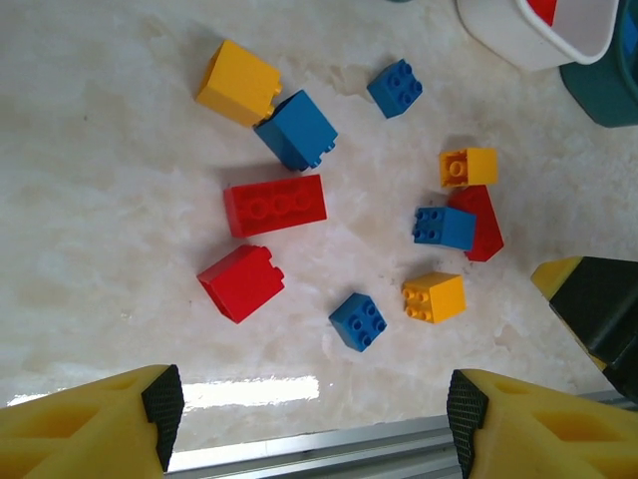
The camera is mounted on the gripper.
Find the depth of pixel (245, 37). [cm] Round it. 26
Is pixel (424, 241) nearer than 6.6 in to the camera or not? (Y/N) N
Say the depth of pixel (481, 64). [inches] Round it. 15
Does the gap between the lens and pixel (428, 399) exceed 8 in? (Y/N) Y
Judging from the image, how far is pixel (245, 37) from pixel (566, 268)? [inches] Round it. 10
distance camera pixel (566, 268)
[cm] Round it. 25
